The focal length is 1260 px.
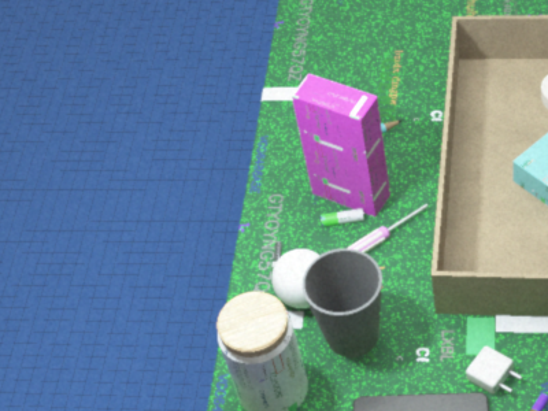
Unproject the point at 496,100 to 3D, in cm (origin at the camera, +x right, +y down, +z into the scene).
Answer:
(28.2, -13.3, 159.1)

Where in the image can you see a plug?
(491, 370)

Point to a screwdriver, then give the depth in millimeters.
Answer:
(380, 234), 1473 millimeters

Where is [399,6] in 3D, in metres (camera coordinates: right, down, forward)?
(0.172, -0.274, 1.730)

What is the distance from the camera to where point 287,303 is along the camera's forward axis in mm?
1420

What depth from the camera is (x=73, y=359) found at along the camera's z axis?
7.395 feet

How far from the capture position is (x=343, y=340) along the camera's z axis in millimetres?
1358

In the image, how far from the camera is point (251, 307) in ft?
4.219

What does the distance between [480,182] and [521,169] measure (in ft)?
0.197

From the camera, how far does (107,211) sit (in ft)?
8.059

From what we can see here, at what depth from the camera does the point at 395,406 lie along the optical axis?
1339mm

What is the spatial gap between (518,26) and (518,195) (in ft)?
0.765

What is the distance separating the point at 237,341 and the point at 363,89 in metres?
0.500

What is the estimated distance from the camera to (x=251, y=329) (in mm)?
1269

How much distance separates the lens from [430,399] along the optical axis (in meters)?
1.337
